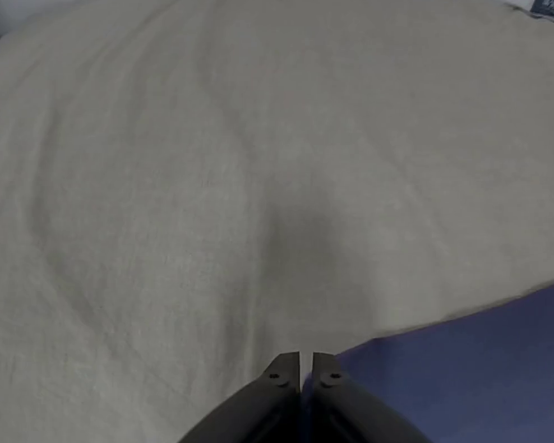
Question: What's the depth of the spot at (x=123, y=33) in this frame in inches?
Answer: 16.9in

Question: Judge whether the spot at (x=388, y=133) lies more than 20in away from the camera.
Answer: No

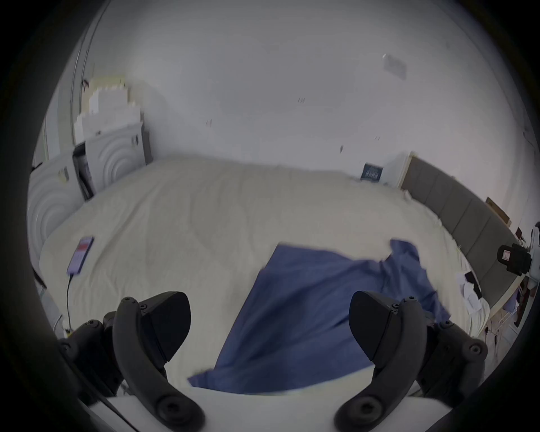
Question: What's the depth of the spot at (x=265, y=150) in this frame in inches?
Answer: 42.8in

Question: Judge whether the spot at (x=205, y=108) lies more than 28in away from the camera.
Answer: Yes

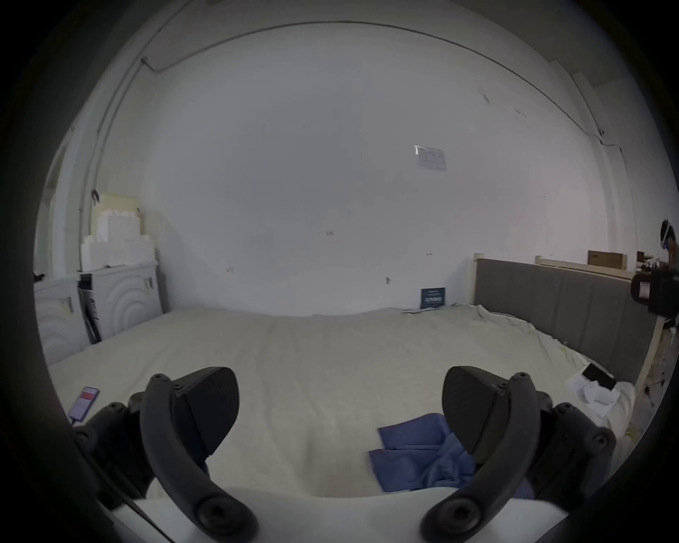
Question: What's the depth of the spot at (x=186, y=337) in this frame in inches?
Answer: 27.4in

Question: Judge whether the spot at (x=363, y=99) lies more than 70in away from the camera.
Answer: No

